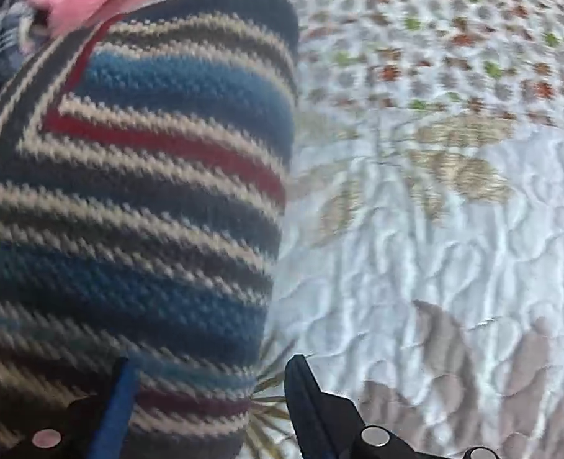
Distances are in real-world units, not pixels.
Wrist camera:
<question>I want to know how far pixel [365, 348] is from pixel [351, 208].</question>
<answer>Looks like 7.4 cm.</answer>
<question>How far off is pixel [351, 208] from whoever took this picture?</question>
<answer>That's 20.4 cm.</answer>
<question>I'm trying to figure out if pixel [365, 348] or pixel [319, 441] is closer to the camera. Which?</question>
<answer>It looks like pixel [319, 441] is nearer.</answer>
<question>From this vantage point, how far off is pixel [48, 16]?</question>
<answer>Looks like 33.3 cm.</answer>
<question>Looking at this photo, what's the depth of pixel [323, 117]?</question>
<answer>22.4 cm.</answer>
